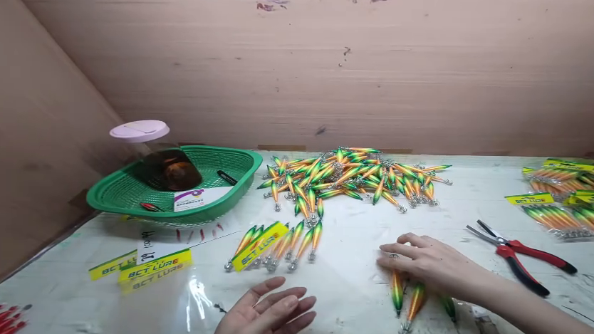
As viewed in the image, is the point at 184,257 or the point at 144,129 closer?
the point at 184,257

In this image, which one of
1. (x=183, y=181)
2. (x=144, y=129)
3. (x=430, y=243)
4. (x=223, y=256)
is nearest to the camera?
(x=430, y=243)

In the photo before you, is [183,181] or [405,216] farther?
[183,181]

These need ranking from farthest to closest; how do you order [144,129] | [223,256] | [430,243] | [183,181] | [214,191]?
[183,181], [214,191], [144,129], [223,256], [430,243]

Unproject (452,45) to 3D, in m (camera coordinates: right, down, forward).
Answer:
(0.262, -0.274, 0.351)

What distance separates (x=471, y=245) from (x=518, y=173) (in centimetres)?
35.7

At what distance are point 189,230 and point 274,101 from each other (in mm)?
381

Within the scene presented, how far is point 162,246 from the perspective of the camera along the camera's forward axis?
17.22 inches

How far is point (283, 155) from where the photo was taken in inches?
23.89

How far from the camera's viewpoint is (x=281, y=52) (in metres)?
0.420

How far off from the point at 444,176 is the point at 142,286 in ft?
2.133

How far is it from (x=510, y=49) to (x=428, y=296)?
545 mm

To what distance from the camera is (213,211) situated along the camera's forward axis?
0.442 metres

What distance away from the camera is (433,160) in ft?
1.792

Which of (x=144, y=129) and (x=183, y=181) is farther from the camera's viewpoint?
(x=183, y=181)

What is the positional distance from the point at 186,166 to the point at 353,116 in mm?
407

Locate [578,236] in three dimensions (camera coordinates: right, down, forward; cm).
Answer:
(52.4, 17.1, 32.5)

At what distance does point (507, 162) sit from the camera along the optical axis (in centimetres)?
52.1

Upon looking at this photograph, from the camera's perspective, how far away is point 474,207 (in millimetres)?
425

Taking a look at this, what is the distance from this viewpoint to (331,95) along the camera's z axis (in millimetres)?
461

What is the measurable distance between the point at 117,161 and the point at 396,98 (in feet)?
2.154

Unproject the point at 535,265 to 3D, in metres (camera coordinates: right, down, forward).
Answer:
(0.393, 0.216, 0.297)

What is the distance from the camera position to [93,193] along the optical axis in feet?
1.570
